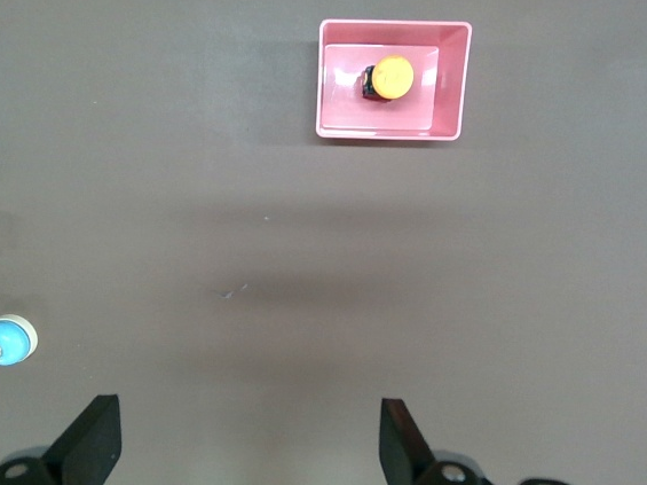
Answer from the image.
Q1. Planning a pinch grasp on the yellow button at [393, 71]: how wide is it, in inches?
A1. 1.5 inches

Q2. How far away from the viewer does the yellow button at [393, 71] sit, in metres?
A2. 0.409 metres

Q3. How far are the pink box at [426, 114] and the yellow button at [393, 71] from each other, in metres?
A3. 0.111 metres

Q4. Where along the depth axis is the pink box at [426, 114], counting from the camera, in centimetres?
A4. 50.2 centimetres

